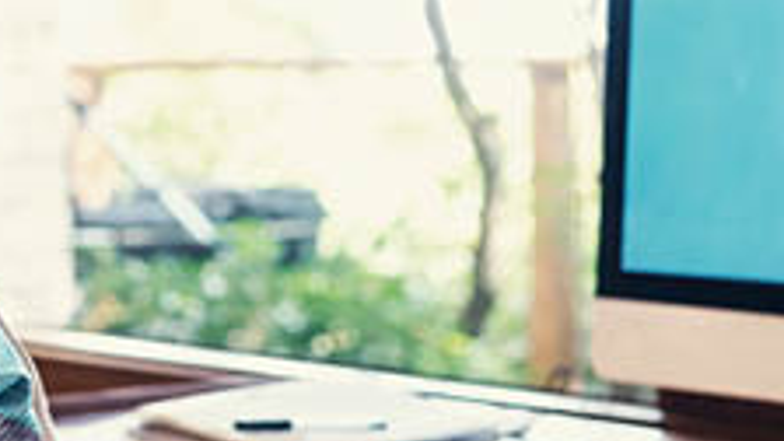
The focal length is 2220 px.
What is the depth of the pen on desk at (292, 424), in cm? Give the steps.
Edge pixels: (232, 425), (386, 422)
Physical size ≈ 13.2 cm
Size in the image = √((386 − 232)² + (425 − 422)²) = 154 px
Depth = focal length × physical size / size in the image = 2220 × 13.2 / 154 = 190.3 cm
